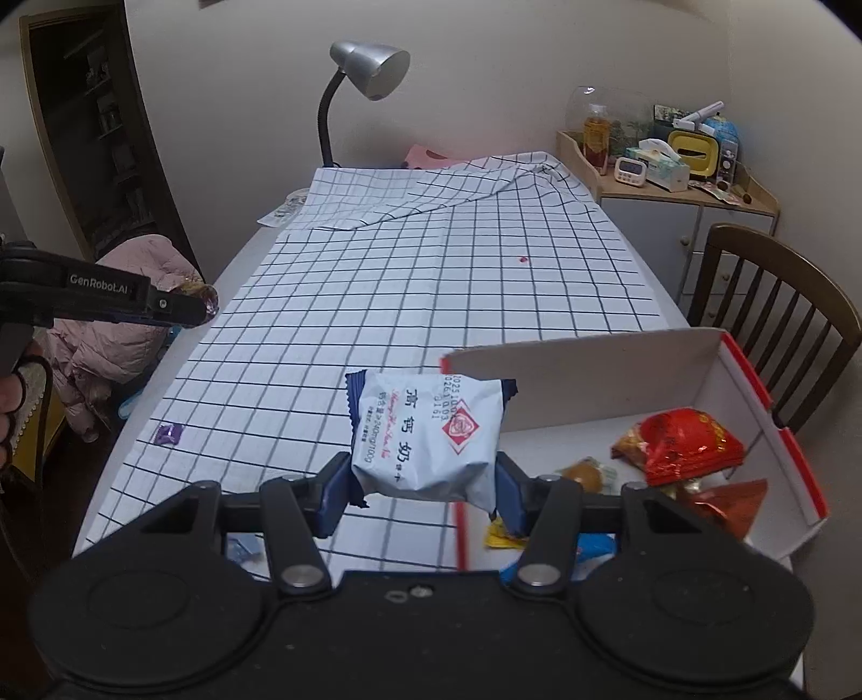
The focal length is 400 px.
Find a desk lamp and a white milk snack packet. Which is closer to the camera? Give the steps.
Desk lamp: at (375, 69), depth ≈ 64.6 cm
White milk snack packet: at (426, 433), depth ≈ 13.8 cm
Compare the depths: 13.8 < 64.6
Answer: white milk snack packet
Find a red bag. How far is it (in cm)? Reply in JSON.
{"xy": [680, 443], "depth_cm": 27.1}
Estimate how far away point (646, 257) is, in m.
0.869
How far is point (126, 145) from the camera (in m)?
2.102
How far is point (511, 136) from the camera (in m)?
0.994
